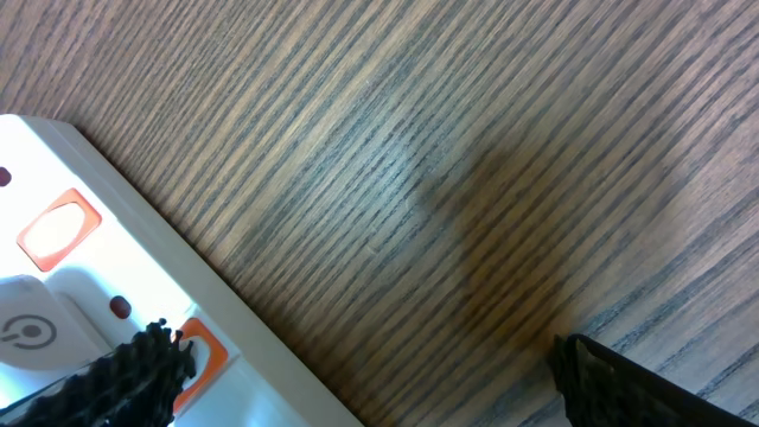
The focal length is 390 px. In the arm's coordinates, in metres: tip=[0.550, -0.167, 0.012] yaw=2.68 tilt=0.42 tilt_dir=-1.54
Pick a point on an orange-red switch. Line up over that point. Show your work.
Orange-red switch: at (199, 348)
Going straight down, the gripper lands at: (390, 323)
Error right in the picture ≈ -0.049 m
Error up in the picture ≈ -0.003 m
Picture right, in the arm's axes = (cos(yaw), sin(yaw)) = (cos(2.68), sin(2.68)) = (-0.895, 0.445)
Picture up, in the arm's axes = (-sin(yaw), cos(yaw)) = (-0.445, -0.895)
Move = error right × picture right + error up × picture up = -0.049 × (-0.895, 0.445) + (-0.003) × (-0.445, -0.895) = (0.045, -0.019) m
New position = tip + move = (0.550, -0.167) + (0.045, -0.019) = (0.595, -0.186) m
Distance to move = √(0.045² + (-0.019)²) = 0.049 m
Lined up already (within 0.02 m)? 0.049 ≥ 0.02, so no
